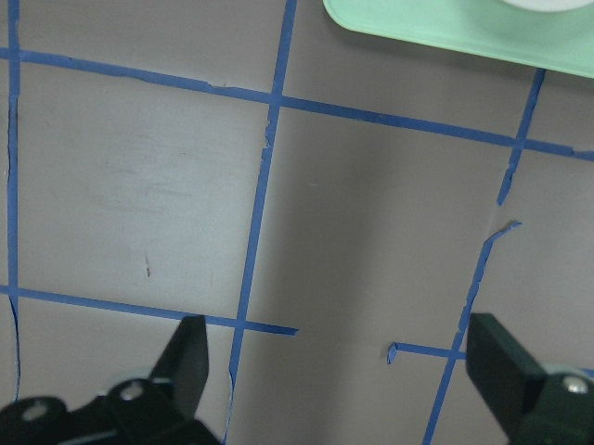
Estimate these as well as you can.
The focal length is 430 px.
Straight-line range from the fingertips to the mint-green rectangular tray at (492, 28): 34.4 cm.
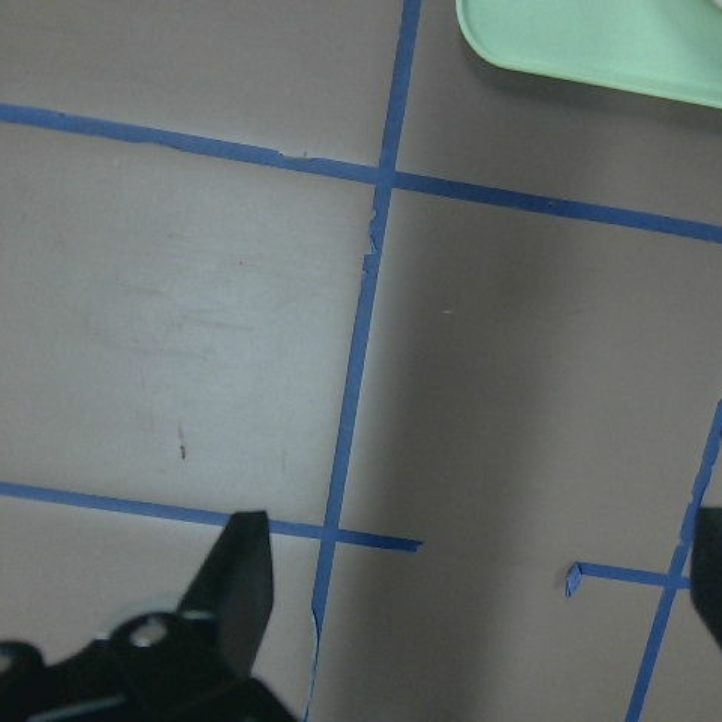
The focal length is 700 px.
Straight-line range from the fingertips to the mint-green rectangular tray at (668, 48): 33.8 cm.
